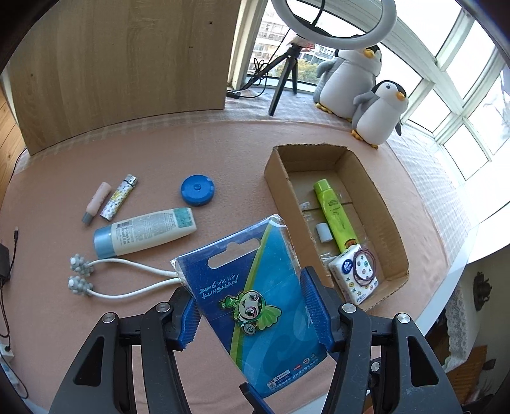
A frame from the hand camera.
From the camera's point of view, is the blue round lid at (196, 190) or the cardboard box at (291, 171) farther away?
The cardboard box, by depth.
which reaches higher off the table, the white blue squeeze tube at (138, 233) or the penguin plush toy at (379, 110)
The penguin plush toy is taller.
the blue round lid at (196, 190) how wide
Something like 5.0 centimeters.
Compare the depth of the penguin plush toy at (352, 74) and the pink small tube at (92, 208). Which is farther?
The penguin plush toy, I'd say.
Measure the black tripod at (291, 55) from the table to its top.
I'd say 16.1 centimeters.
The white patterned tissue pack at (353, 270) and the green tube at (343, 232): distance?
My estimate is 7.0 centimeters.
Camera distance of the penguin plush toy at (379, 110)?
It's roughly 38.7 centimeters from the lens.
